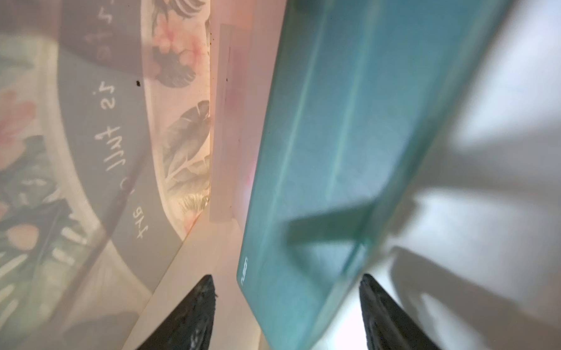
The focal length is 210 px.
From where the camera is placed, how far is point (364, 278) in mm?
91

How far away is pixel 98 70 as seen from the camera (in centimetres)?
14.2

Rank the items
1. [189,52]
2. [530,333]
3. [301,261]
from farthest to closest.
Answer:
[189,52], [301,261], [530,333]

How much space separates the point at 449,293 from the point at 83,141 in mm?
222

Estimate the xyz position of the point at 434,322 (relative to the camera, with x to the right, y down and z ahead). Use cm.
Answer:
(6.1, 5.5, 8.4)

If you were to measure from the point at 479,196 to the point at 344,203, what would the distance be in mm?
45

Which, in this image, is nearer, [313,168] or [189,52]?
[313,168]

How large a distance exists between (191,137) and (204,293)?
0.19m

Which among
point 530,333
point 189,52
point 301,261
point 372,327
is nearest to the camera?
point 530,333

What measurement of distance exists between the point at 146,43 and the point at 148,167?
10.2 cm

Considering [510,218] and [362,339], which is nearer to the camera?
[510,218]

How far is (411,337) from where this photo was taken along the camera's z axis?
6.2cm

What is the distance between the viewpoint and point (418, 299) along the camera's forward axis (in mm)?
90

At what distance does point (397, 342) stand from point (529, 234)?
0.154 ft

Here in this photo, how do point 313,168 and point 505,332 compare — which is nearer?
point 505,332

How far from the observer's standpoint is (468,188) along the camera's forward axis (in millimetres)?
72

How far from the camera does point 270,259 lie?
0.439 feet

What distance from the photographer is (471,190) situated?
0.07m

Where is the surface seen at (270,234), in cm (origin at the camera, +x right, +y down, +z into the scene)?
(-0.6, 3.4, 13.1)

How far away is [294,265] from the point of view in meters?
0.12

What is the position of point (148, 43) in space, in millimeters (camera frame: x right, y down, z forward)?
(-105, -98, 167)

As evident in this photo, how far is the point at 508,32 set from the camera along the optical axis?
0.06 m

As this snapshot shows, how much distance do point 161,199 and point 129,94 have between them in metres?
0.11
